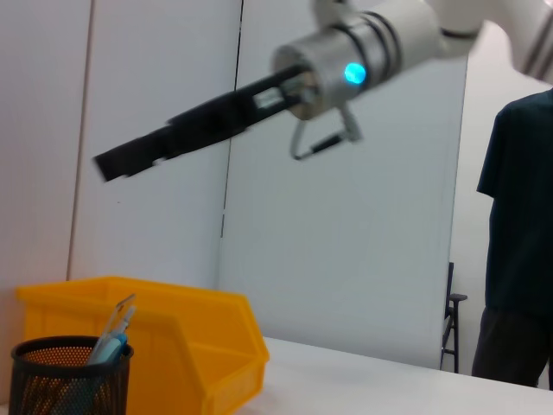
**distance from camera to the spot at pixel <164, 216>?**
Approx. 31.2 inches.

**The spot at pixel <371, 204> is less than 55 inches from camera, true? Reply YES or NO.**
YES.

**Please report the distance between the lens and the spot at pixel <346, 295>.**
Approx. 35.1 inches.

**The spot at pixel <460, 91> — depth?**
Approx. 32.8 inches.

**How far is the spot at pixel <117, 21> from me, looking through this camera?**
Approx. 25.4 inches.

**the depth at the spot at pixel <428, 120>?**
Approx. 33.4 inches.

